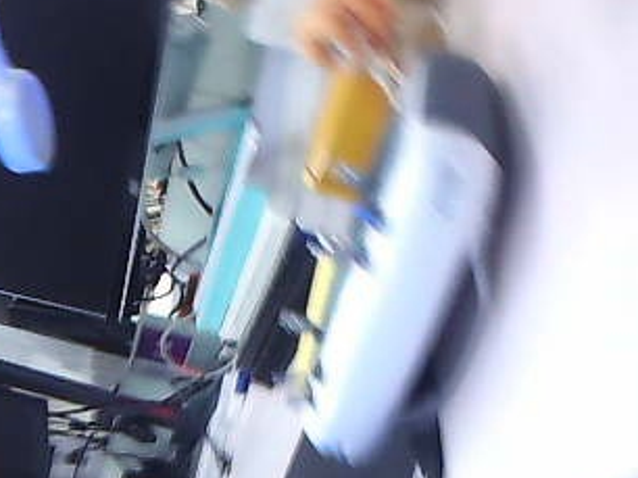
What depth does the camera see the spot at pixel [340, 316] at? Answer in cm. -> ~41.4 centimeters.
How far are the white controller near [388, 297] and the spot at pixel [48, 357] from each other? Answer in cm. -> ~149.0 centimeters.
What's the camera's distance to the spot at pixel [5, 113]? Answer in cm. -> ~55.5 centimeters.
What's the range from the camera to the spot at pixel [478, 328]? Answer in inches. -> ~15.8 inches.
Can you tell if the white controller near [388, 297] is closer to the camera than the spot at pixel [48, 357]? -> Yes.
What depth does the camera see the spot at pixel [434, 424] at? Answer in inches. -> ~17.2 inches.
